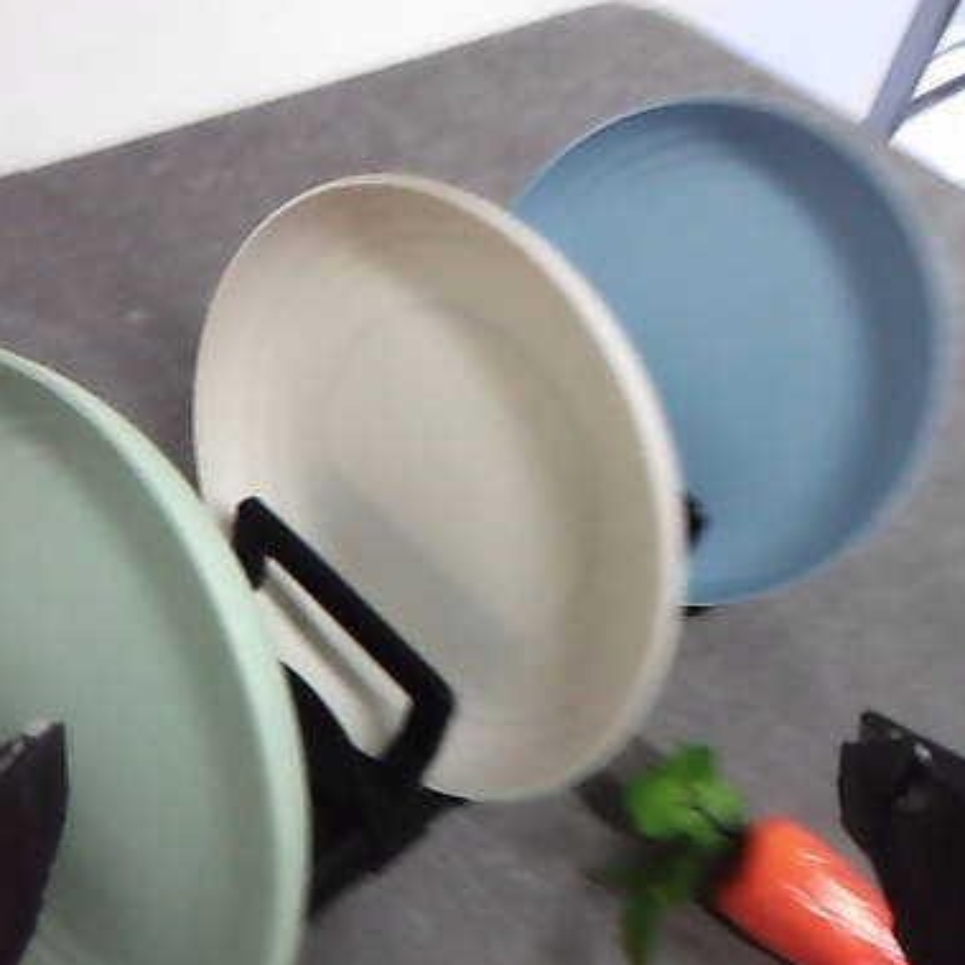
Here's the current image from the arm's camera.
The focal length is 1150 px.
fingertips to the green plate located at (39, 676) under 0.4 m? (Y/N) Y.
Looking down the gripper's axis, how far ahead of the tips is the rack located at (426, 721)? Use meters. 0.215 m.
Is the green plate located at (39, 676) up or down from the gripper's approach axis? Down.
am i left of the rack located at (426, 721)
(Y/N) N.
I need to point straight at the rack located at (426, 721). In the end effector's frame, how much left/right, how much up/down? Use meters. Left 0.011 m / down 0.120 m.
